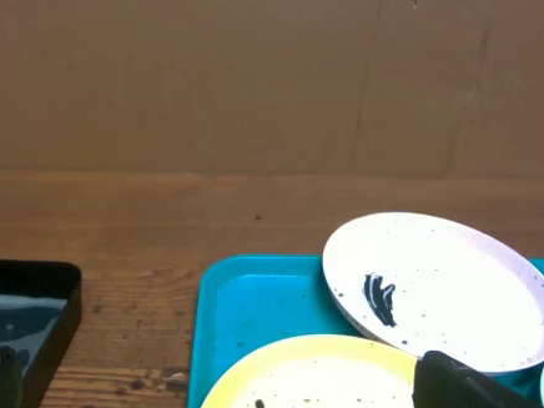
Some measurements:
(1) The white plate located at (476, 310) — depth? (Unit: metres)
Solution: 0.341 meters
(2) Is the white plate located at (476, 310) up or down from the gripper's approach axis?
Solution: down
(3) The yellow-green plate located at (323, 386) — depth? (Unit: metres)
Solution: 0.276 meters
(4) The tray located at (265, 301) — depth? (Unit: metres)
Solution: 0.358 meters
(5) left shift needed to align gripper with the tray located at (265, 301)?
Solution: no
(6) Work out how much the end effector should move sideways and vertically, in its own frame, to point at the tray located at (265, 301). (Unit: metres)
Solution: right 0.041 meters and down 0.145 meters
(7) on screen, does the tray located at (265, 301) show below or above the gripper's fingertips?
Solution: above
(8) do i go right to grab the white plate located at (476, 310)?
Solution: yes
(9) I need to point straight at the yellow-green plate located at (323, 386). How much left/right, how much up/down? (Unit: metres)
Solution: right 0.072 meters and down 0.147 meters
